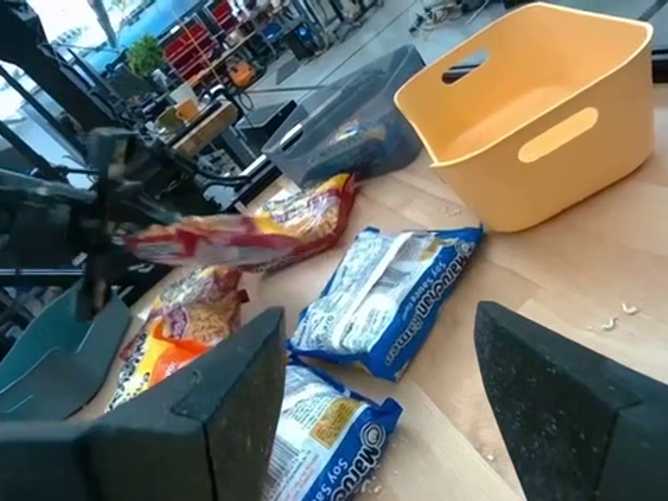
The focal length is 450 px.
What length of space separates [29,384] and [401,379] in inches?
18.32

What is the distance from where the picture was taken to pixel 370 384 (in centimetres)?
28.5

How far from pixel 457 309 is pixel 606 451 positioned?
23.1 cm

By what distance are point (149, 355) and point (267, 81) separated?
12.485ft

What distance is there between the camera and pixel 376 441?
9.57 inches

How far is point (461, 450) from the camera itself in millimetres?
220

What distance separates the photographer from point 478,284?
0.957 feet

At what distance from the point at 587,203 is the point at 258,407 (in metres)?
0.278

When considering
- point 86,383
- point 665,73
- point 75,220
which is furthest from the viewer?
point 86,383

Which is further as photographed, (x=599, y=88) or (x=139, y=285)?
(x=139, y=285)

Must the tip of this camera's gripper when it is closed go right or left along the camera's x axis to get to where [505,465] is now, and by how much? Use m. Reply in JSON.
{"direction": "right", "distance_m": 0.066}

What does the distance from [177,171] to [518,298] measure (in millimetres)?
580

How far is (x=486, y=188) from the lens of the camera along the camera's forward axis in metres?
0.280

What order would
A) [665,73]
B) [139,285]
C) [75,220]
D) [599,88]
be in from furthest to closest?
[139,285] → [75,220] → [665,73] → [599,88]

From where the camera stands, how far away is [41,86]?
620 mm

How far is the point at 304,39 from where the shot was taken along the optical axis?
3908 millimetres

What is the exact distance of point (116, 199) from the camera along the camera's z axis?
0.409 m

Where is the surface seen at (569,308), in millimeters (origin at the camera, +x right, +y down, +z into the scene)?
(127, 31, 240)

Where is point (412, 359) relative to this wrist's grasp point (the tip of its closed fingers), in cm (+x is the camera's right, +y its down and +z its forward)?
(3.8, 4.9, 17.0)

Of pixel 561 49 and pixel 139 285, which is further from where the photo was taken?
pixel 139 285

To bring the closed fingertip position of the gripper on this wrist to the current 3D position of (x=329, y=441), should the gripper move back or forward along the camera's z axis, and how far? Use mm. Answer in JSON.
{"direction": "forward", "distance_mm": 130}

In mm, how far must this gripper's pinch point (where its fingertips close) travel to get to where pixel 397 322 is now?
173

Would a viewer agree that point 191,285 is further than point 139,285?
No

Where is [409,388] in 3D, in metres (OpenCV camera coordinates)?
(0.045, 0.082, 0.265)

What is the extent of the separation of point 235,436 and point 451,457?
0.185 metres

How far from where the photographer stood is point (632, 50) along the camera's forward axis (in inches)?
10.86

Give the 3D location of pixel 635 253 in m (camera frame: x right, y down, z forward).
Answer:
(0.163, 0.002, 0.240)
